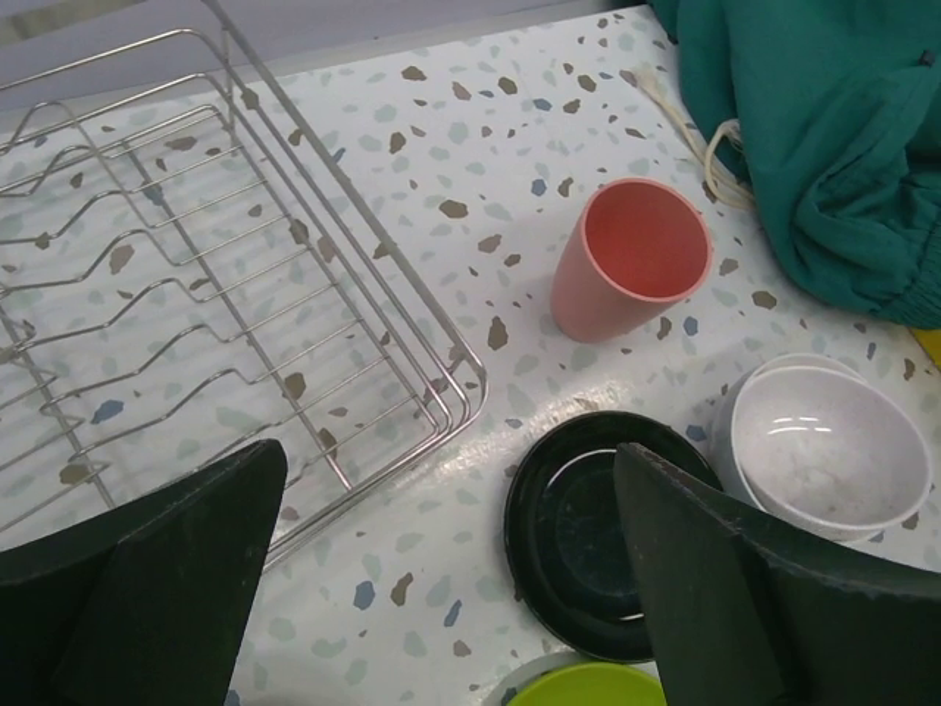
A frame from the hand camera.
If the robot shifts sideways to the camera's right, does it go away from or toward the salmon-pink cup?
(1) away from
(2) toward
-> 2
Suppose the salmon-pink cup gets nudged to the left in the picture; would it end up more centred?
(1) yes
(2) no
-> 1
